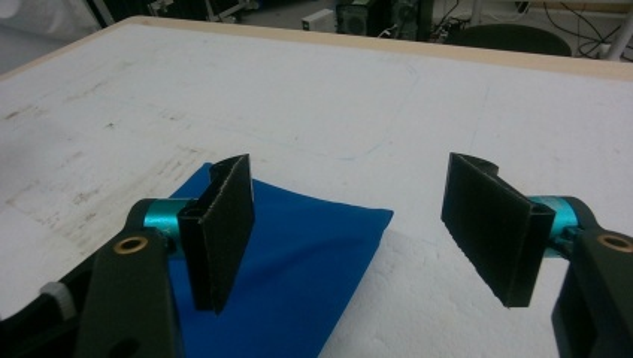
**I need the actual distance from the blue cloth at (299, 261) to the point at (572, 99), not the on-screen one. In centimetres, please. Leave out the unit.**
29.0

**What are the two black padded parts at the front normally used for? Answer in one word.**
Gripping

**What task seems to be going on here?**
The robot seems to be getting ready to handle the blue cloth.

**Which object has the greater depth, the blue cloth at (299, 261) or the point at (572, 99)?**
point at (572, 99)

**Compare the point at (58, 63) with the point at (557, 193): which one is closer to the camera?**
point at (557, 193)

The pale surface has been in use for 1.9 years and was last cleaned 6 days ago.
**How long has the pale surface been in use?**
It has been in use for 1.9 years.

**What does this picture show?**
An open robot gripper is held above a blue cloth lying on a worn white tabletop, with some equipment and cables in the background.

